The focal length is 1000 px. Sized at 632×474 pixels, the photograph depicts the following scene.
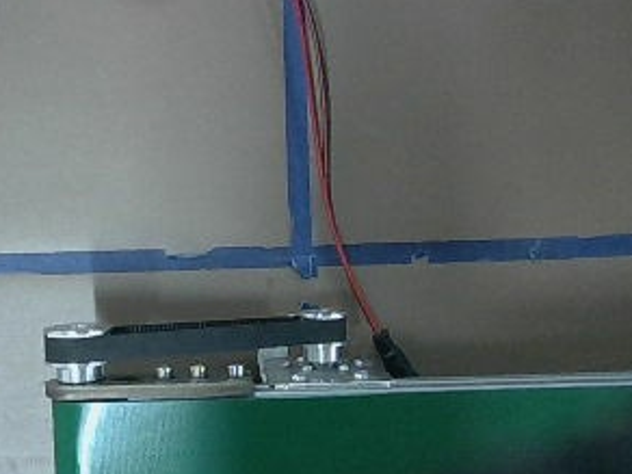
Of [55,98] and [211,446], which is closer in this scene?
[211,446]

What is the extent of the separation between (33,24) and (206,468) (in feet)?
0.695

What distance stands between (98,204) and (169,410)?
0.112 metres

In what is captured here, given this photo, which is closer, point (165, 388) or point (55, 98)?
point (165, 388)

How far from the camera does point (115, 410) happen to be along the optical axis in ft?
1.267

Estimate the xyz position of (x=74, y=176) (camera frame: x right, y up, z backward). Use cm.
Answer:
(-11.0, 2.8, -44.9)

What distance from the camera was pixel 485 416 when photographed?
40.1 cm

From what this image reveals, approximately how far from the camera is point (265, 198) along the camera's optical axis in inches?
18.03

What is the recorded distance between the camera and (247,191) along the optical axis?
0.457 meters

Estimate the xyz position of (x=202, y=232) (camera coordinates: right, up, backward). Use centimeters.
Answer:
(-5.2, 0.2, -45.6)

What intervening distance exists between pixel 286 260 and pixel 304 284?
14 mm

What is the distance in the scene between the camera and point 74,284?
451 millimetres

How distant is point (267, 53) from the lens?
45.5 cm

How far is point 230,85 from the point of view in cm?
45.4

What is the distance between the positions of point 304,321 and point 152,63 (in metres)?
0.136

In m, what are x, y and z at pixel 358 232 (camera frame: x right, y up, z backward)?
(0.019, 0.002, -0.463)

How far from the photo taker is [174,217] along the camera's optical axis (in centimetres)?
45.4

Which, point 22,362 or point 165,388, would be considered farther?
point 22,362

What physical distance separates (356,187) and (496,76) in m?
0.080

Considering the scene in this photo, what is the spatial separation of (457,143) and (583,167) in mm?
58

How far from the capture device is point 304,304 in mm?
461
